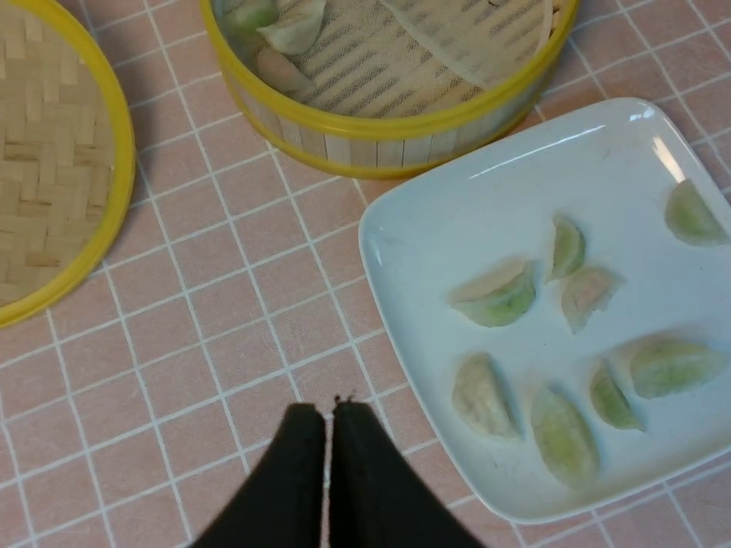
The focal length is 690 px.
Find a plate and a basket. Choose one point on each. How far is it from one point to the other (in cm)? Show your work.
Plate: at (592, 166), depth ≈ 48.3 cm
Basket: at (355, 147), depth ≈ 45.7 cm
Difference in the image plane ≈ 16.8 cm
Depth difference = 48.3 - 45.7 = 2.6 cm
Total distance = √(difference in the image plane² + depth difference²) = √(16.8² + 2.6²) = 17.0 cm
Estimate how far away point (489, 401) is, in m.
0.44
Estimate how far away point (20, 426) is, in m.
0.47
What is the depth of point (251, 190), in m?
0.50
